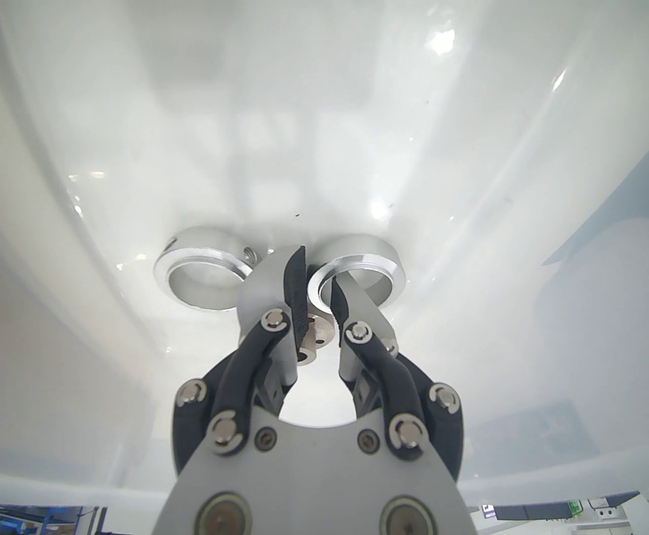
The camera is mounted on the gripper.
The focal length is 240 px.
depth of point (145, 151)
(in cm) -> 8.3 cm.
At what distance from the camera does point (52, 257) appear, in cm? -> 11.4 cm.
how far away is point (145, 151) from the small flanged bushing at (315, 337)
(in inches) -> 5.1 in.
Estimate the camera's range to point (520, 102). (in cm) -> 7.7 cm.
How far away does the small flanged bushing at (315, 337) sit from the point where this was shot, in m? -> 0.159 m.
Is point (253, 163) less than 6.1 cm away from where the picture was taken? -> No.
